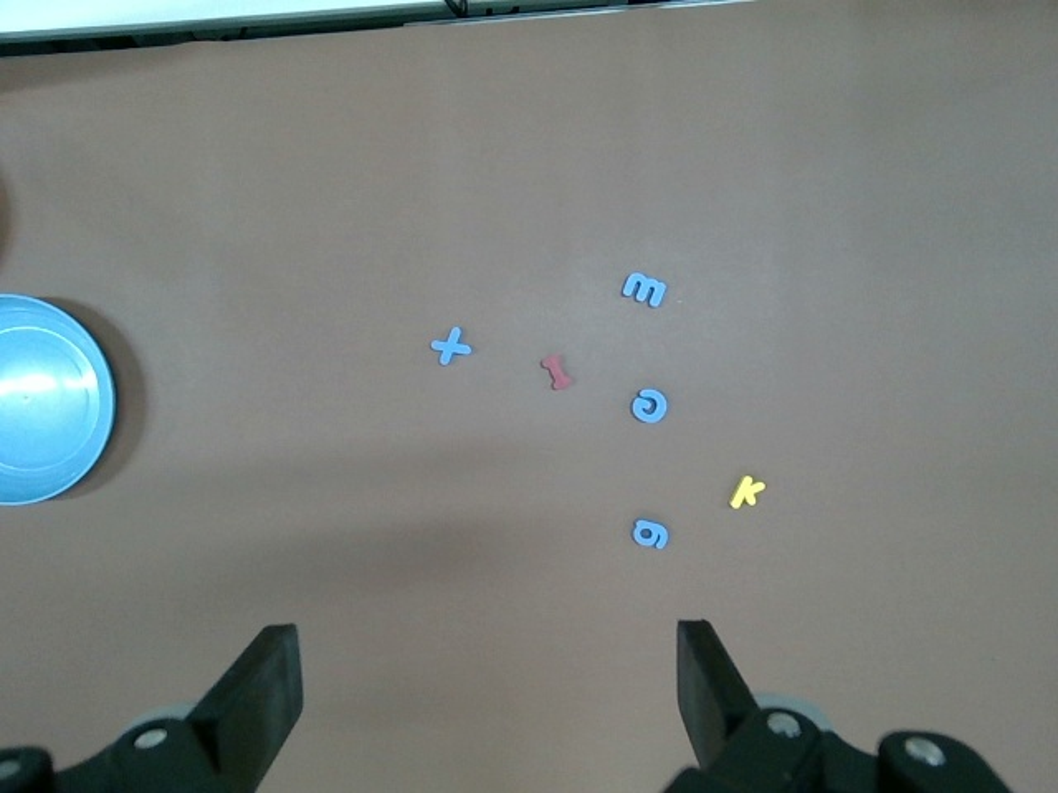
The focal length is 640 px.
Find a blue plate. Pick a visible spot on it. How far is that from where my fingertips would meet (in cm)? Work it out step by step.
Where the fingertips would meet: pixel (490, 631), depth ≈ 16.4 cm
Blue plate: pixel (57, 384), depth ≈ 60.8 cm
Ahead = object depth - fingertip depth = 60.8 - 16.4 = 44.4 cm
Right of the fingertips ≈ -44.6 cm
Down from the fingertips ≈ -7.4 cm
Total distance = √(ahead² + right² + down²) = √(44.4² + (-44.6)² + (-7.4)²) = 63.4 cm
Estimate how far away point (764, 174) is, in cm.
59.9
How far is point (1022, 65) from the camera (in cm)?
58.9
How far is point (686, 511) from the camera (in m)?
0.615
